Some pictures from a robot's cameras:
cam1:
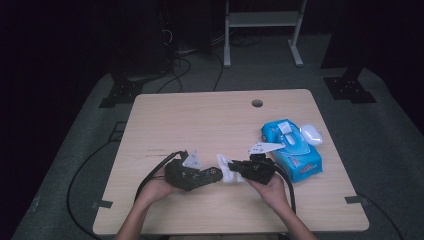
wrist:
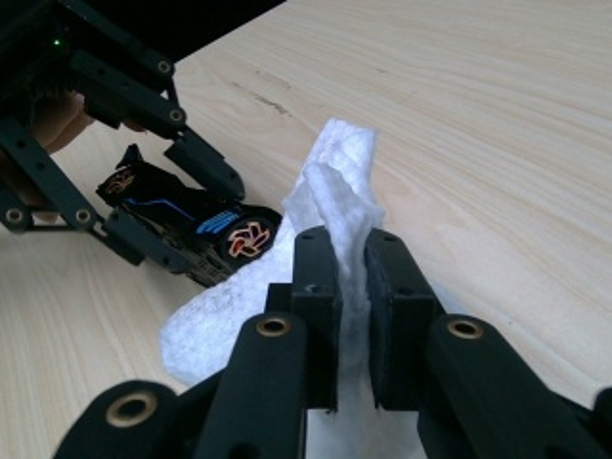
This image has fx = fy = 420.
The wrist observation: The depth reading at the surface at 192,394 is 0.064 m.
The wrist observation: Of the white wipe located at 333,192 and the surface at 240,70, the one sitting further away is the surface at 240,70.
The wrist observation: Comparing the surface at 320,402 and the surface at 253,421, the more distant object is the surface at 320,402.
